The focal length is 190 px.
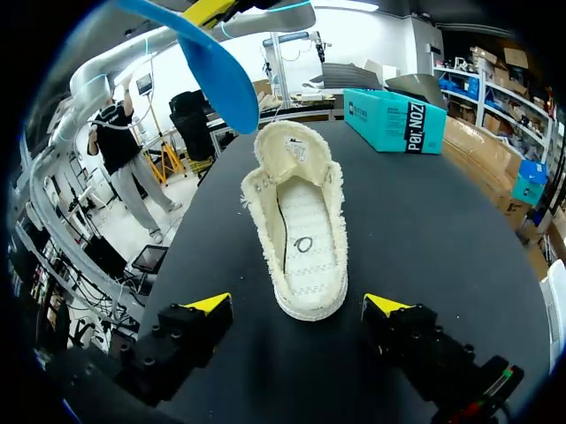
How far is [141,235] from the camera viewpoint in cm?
157.0

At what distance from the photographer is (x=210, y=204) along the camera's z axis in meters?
0.342

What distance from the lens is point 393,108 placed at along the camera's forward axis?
327 millimetres

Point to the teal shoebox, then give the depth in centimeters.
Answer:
(393,119), 35.0 centimeters

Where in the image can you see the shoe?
(299, 238)

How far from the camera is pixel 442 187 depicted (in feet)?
0.979

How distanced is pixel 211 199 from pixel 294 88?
259.9 centimetres

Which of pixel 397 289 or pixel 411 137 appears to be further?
pixel 411 137

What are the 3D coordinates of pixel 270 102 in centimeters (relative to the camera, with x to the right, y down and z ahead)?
(-18.8, -94.9, 120.0)

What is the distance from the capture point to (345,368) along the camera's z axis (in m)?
0.132

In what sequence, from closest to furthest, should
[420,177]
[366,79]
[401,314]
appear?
[401,314]
[420,177]
[366,79]

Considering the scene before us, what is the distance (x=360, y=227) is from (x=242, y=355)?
221 mm

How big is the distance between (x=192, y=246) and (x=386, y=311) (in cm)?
28.5

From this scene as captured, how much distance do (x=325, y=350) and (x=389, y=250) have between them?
14.7cm

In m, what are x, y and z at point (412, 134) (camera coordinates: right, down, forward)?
(0.307, -0.235, 0.371)

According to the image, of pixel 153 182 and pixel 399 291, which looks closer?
pixel 399 291

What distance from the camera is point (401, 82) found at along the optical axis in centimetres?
143.2

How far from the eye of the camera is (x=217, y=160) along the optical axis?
50.8cm

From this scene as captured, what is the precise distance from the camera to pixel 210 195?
1.207 ft
